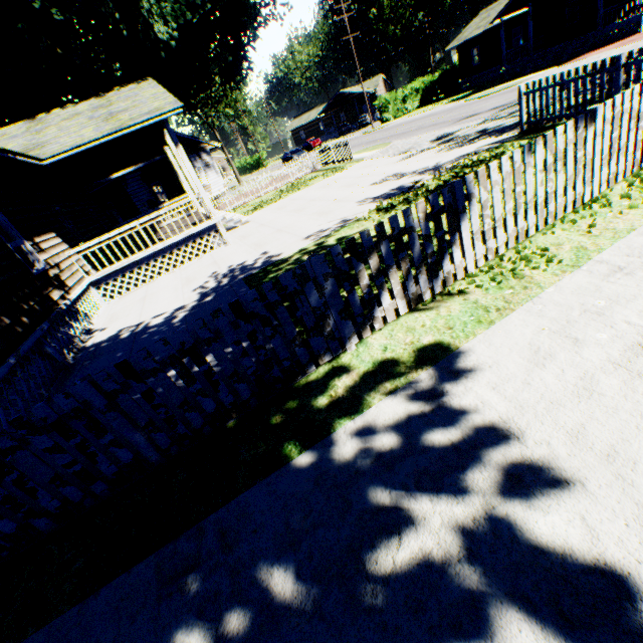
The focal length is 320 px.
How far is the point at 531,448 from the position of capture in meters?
2.30

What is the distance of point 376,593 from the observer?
1.95 m

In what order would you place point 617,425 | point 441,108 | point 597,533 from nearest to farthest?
point 597,533
point 617,425
point 441,108

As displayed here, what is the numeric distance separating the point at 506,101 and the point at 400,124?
16037mm

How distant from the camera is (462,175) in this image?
8.62 meters

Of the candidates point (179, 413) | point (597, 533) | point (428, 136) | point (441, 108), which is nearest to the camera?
point (597, 533)

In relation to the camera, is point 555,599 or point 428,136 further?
point 428,136

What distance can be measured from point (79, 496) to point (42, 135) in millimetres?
13121

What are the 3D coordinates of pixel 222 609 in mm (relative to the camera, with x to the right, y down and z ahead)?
(-670, 1948, 2176)

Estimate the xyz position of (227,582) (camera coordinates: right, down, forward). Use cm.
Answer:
(-67, 187, 231)

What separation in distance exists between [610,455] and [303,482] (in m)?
2.19

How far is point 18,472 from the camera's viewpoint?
296cm

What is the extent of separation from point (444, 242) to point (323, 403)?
98.1 inches

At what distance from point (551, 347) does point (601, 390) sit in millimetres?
583

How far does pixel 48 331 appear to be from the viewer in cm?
754

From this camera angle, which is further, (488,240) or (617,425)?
(488,240)

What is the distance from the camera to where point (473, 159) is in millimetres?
9742

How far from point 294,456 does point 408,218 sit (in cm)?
285

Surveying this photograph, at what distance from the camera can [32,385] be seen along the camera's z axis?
19.9ft

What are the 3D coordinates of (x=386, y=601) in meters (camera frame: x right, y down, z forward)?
(0.38, 1.65, 1.90)

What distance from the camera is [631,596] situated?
62.0 inches

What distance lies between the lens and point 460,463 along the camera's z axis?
7.88 feet

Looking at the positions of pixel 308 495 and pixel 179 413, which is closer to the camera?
pixel 308 495
